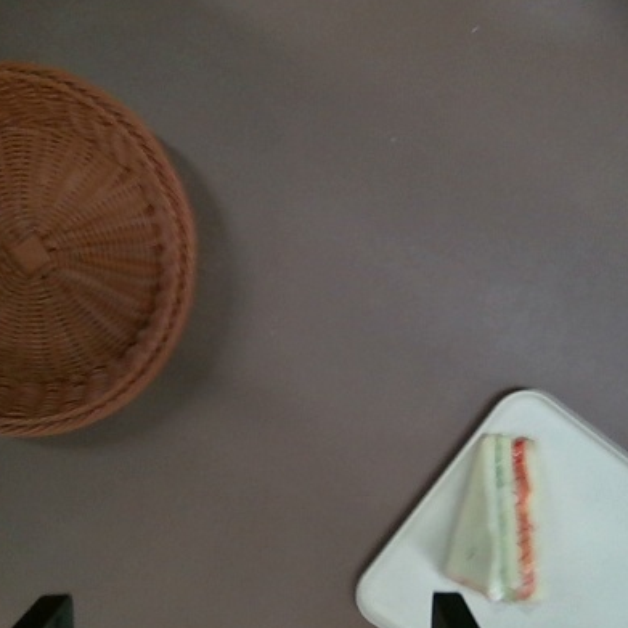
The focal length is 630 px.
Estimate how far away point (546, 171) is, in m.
0.532
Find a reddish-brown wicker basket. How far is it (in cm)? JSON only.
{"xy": [12, 241], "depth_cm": 52.2}
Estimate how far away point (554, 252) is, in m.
0.541
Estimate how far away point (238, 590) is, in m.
0.578
